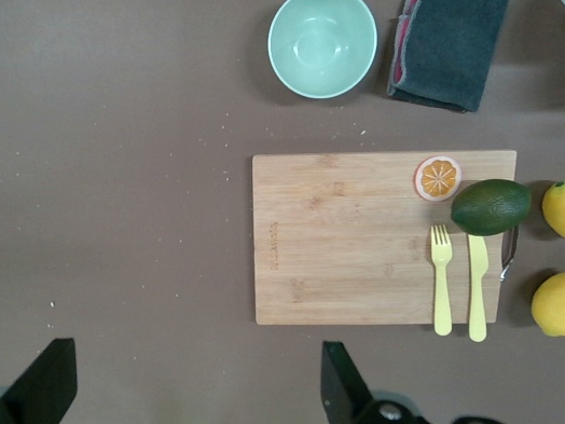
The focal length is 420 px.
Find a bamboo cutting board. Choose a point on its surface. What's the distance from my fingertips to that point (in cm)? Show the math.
Where the fingertips would meet: at (202, 351), depth: about 16.4 cm
Bamboo cutting board: at (379, 237), depth: about 54.6 cm
Ahead = object depth - fingertip depth = 54.6 - 16.4 = 38.2 cm
Right of the fingertips: about 20.6 cm
Down from the fingertips: about -0.9 cm
Distance = sqrt(ahead^2 + right^2 + down^2) = sqrt(38.2^2 + 20.6^2 + (-0.9)^2) = 43.4 cm
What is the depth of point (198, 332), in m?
0.610
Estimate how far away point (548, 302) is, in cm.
52.8
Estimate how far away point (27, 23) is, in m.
0.526
